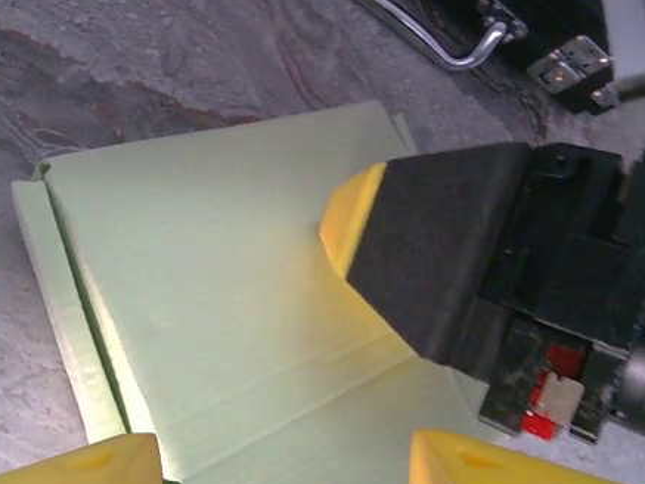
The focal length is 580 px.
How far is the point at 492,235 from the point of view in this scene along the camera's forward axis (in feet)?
0.487

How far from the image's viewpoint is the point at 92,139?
224 mm

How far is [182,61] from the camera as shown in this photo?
254 millimetres

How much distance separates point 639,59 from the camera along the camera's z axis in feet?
0.483

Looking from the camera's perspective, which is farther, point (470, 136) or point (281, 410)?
point (470, 136)

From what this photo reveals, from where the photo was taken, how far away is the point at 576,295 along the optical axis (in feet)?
0.388

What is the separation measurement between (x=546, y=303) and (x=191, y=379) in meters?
0.097

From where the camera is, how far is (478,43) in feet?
1.101

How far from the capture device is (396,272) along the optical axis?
6.24 inches

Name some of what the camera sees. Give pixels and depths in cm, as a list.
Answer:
- panel (225,335): 17.2 cm

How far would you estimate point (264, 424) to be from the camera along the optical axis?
168mm

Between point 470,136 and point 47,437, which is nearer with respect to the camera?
point 47,437

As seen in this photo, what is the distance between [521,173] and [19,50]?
190mm

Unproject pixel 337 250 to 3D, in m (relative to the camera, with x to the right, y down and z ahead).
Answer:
(0.004, 0.002, 0.173)

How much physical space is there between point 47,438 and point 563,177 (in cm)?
17.8

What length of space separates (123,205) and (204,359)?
52mm

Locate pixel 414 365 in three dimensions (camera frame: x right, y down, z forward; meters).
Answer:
(0.031, 0.042, 0.201)

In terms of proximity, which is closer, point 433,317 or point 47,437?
point 433,317
